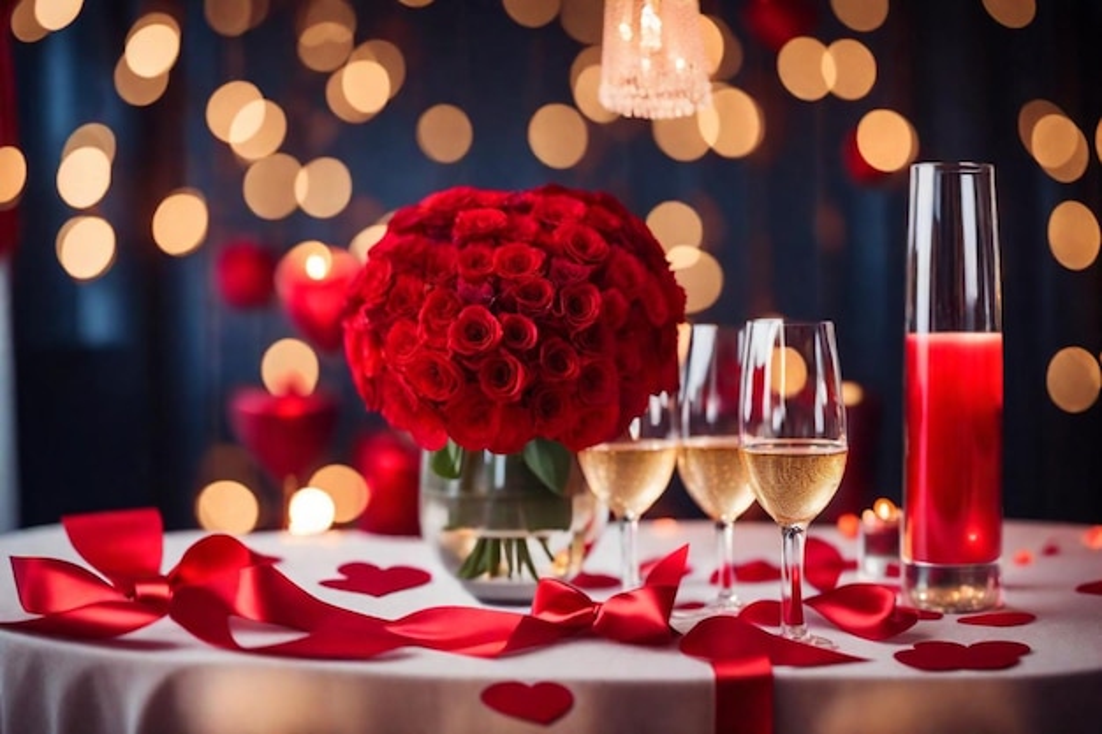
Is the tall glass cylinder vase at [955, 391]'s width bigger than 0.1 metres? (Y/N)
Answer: N
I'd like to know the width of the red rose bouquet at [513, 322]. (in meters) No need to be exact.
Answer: 0.2
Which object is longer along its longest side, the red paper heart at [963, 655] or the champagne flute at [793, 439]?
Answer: champagne flute
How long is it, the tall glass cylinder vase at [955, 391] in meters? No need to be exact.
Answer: 0.3
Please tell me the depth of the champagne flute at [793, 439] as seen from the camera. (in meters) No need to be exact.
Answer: 1.4
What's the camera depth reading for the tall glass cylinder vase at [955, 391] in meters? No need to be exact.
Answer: 1.6
